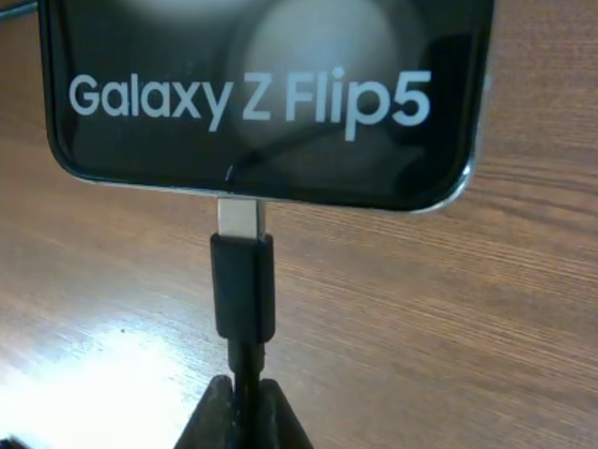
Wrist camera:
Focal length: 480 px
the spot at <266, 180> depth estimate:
6.9 cm.
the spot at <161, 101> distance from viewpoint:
7.1 cm.
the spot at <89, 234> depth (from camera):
45.3 cm.
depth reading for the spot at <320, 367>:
34.1 cm.
